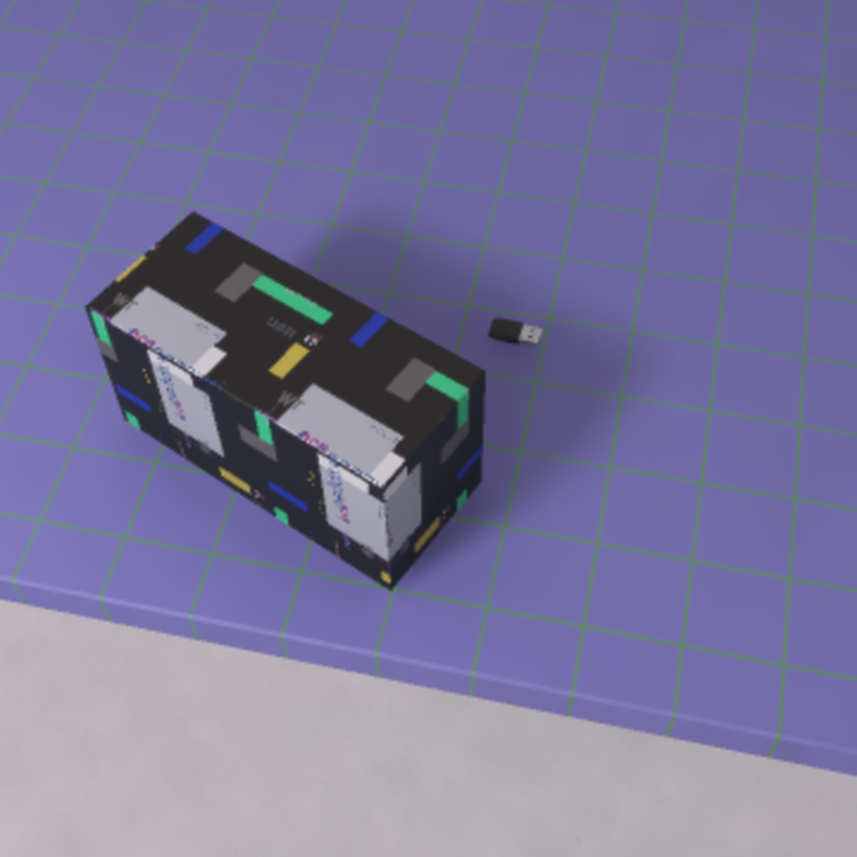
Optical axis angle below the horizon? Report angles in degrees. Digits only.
55

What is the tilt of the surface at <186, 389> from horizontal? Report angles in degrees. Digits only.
90

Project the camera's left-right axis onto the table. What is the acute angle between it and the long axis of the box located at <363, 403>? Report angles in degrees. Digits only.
36

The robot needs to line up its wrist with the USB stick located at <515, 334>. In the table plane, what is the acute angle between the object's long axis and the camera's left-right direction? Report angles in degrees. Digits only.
17

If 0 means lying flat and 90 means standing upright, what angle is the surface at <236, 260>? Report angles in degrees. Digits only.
0

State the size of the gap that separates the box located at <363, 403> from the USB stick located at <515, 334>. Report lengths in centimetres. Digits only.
9.0

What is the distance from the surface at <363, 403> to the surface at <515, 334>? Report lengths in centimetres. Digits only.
18.0

